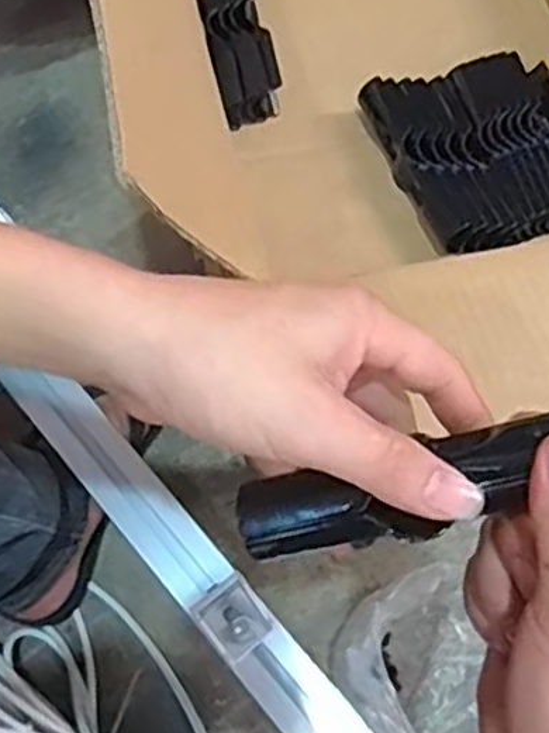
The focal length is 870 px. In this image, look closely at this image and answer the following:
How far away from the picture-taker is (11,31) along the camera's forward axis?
88.6 cm

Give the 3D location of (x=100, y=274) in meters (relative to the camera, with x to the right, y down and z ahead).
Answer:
(-0.053, -0.028, 0.267)

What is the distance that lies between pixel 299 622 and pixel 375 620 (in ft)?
0.239

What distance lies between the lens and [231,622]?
530mm

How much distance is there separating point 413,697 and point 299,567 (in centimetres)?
13.0

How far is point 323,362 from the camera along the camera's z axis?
0.281 meters

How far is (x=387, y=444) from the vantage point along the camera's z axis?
0.901ft

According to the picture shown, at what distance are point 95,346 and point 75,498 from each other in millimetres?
367

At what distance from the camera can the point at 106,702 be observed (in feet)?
2.146

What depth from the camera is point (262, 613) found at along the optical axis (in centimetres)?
53.4

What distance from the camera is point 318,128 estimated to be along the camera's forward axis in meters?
0.609

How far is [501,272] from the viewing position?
0.480 meters

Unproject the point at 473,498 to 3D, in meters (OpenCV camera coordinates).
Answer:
(0.065, 0.043, 0.283)

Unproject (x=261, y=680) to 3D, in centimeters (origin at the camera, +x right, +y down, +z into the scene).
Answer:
(-0.8, 19.2, 53.1)

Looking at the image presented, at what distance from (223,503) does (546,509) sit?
18.10 inches

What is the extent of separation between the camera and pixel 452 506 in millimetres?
282
